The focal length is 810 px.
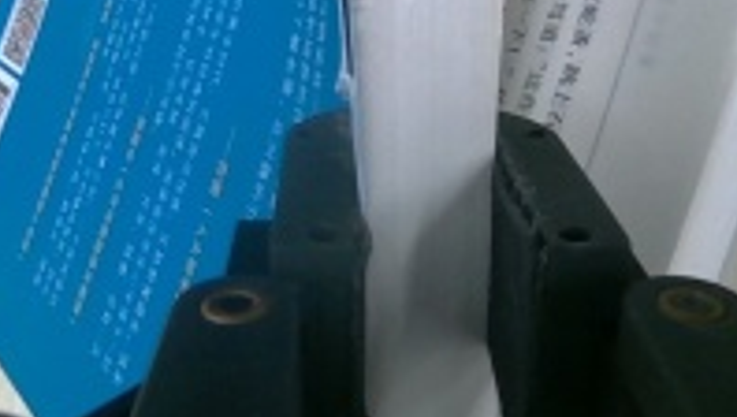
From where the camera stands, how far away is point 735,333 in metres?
0.071

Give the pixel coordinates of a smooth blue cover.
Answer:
(143, 87)

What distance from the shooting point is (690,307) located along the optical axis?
74 mm

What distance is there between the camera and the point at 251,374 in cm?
6.5

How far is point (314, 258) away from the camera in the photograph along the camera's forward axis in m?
0.081
